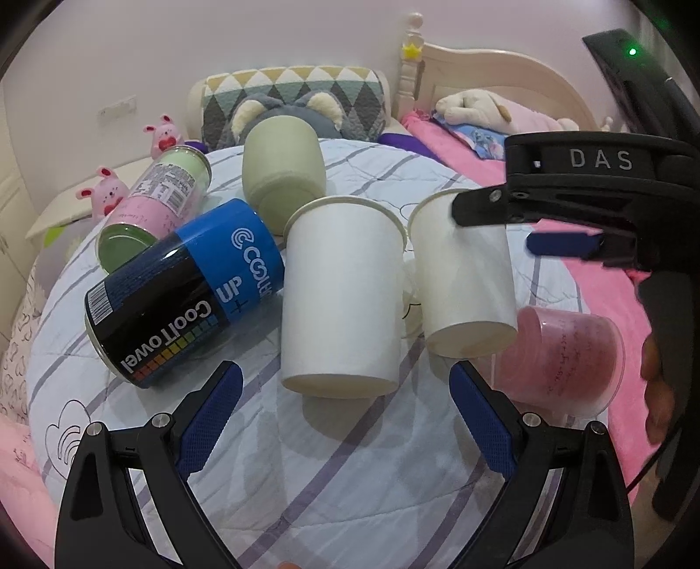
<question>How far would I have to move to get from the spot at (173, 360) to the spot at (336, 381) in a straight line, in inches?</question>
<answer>Roughly 3.4 inches.</answer>
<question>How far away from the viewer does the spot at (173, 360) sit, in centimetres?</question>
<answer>11.6 centimetres, roughly.</answer>
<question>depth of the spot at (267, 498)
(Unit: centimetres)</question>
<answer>Roughly 9.6 centimetres from the viewpoint.</answer>
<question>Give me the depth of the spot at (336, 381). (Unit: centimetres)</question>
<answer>Somewhere near 10.3 centimetres.</answer>
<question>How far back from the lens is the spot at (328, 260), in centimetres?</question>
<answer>Somewhere near 11.7 centimetres.</answer>
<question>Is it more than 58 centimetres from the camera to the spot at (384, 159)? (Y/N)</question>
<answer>N</answer>
